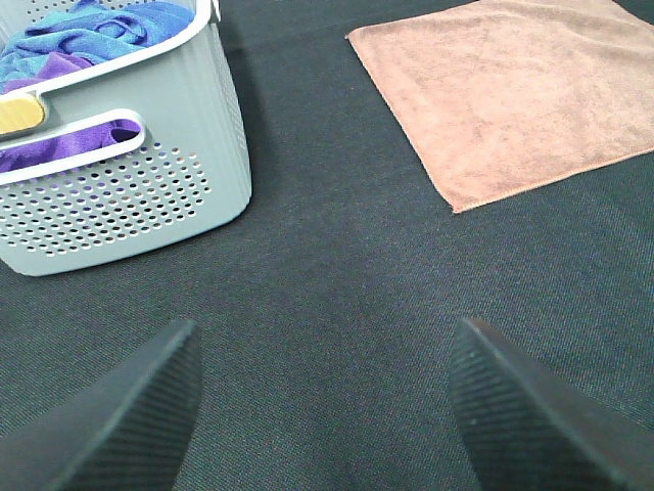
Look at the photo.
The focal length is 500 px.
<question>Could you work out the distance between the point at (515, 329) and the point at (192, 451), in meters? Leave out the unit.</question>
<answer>0.249</answer>
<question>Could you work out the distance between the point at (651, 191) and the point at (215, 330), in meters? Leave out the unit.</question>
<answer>0.397</answer>
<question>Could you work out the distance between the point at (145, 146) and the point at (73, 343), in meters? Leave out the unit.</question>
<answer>0.178</answer>
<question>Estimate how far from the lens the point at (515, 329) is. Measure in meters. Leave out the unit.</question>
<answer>0.382</answer>
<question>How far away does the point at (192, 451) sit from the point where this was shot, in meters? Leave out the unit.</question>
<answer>0.352</answer>
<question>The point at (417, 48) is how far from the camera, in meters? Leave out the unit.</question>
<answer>0.631</answer>
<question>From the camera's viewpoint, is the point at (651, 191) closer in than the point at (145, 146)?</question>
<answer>no</answer>
